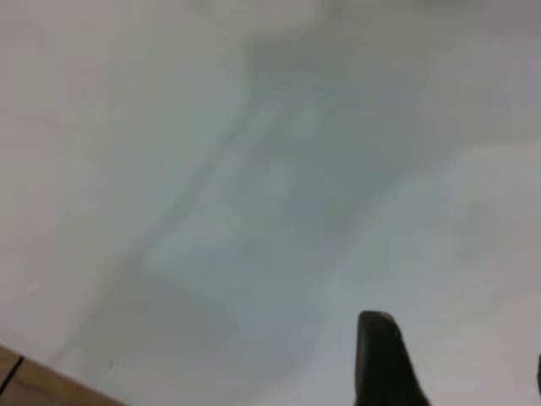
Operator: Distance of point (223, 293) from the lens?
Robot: 0.291 m
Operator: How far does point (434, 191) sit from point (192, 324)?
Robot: 0.159 m
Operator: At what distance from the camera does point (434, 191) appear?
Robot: 0.247 m
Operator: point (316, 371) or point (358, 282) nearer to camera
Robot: point (358, 282)
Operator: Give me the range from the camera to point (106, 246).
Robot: 0.269 m
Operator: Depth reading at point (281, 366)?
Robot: 0.334 m
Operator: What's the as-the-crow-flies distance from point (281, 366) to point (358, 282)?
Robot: 0.088 m
